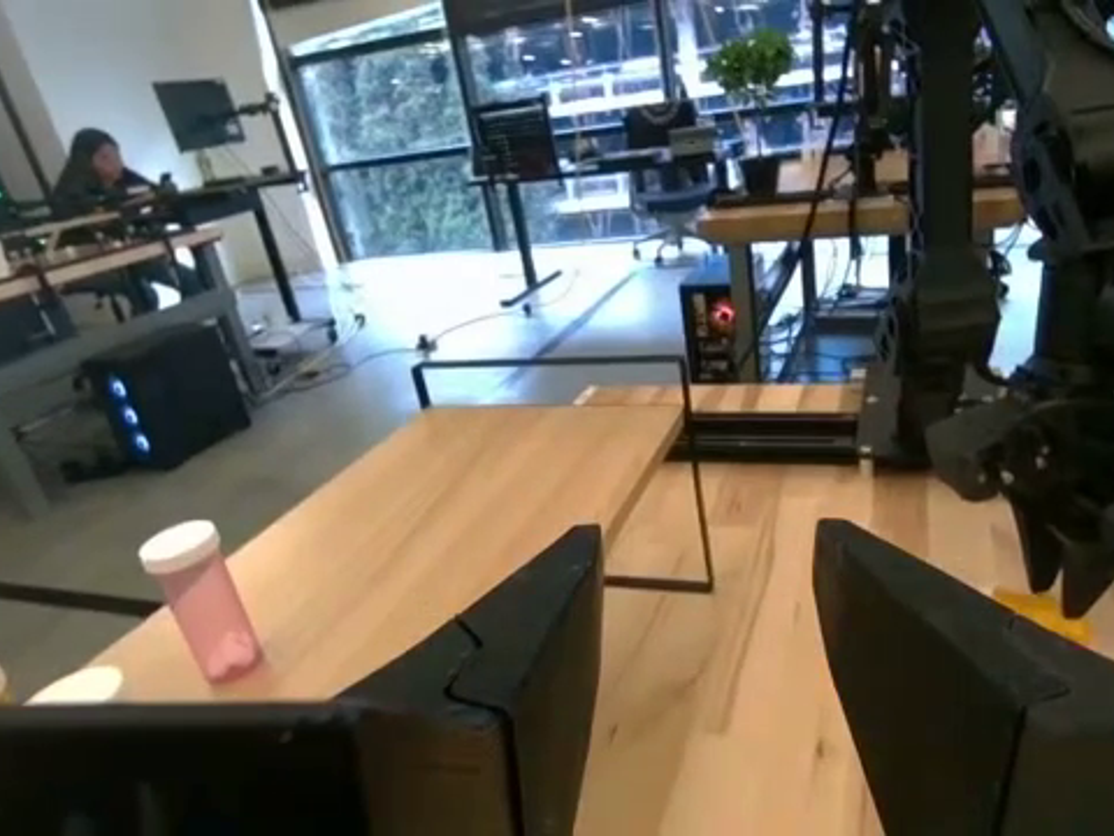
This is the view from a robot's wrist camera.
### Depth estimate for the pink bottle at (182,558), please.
27.9cm

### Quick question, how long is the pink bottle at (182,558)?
6.6cm

